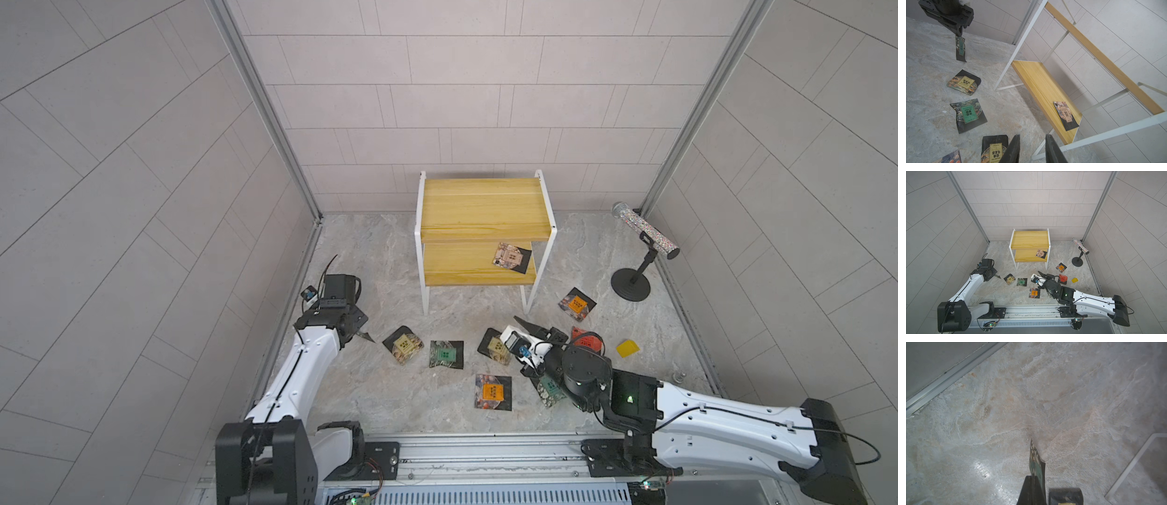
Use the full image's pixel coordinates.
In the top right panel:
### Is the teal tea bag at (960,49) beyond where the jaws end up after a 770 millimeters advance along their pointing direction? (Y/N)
N

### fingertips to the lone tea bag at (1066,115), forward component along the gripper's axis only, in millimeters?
164

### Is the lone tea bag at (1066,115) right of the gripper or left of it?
right

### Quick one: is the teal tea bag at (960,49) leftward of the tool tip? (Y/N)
Y

